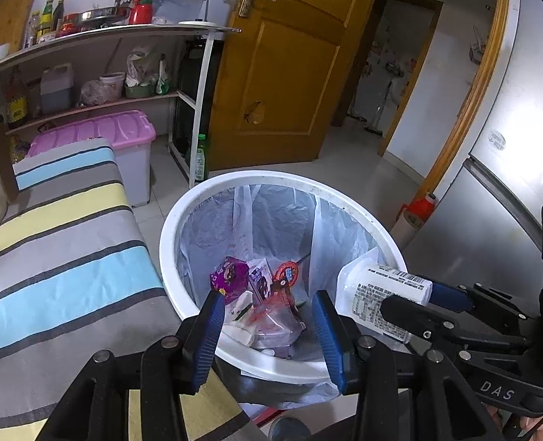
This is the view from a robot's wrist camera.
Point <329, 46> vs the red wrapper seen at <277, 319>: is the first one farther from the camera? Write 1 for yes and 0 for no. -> 1
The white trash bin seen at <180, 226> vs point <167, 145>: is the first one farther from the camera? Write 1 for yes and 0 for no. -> 0
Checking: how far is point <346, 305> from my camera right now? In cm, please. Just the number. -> 16.5
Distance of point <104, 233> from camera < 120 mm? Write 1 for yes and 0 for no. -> 0
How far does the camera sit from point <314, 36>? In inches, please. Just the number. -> 37.4
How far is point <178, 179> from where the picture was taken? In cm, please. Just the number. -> 110.6
